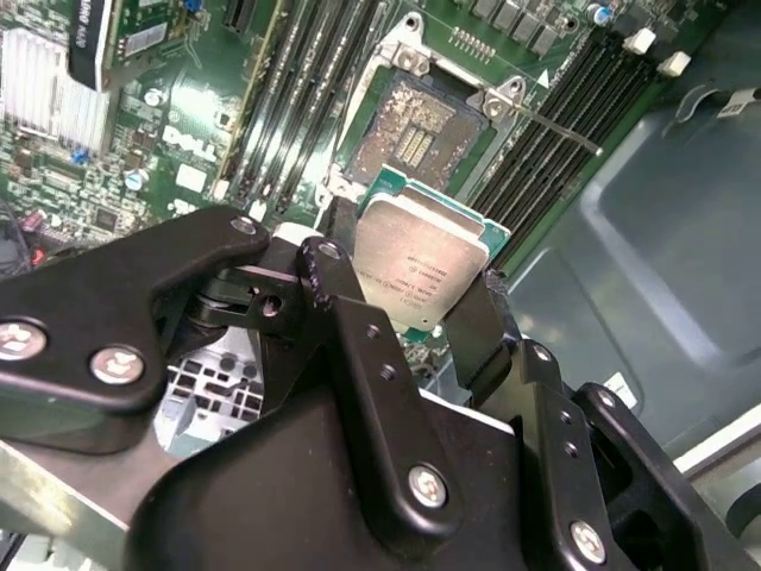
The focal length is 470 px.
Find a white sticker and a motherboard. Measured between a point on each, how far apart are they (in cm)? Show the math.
White sticker: pixel (192, 179), depth: about 24.4 cm
Motherboard: pixel (149, 112), depth: about 22.4 cm
Difference in the image plane: about 3.1 cm
Depth difference = 24.4 - 22.4 = 2.0 cm
Distance = sqrt(difference in the image plane^2 + depth difference^2) = sqrt(3.1^2 + 2.0^2) = 3.7 cm
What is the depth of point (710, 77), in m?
0.200
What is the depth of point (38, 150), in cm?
23.4
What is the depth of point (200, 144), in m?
0.234
